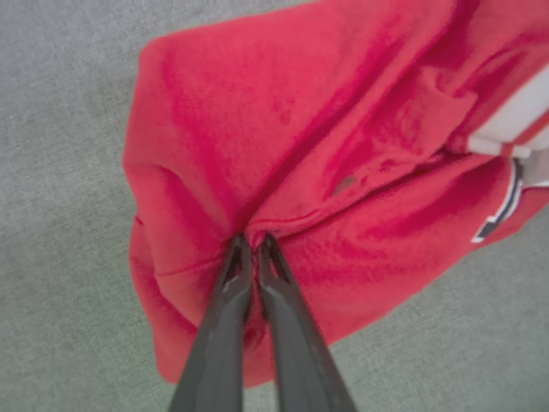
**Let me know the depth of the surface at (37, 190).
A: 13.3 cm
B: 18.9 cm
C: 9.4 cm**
A

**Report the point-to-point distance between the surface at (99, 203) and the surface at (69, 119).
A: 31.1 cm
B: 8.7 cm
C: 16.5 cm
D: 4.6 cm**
D

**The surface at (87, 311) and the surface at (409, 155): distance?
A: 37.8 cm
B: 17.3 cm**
B

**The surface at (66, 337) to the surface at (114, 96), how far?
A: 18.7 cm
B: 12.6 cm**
B

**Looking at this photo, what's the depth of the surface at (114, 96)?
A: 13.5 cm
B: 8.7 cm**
A

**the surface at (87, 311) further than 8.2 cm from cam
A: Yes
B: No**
A

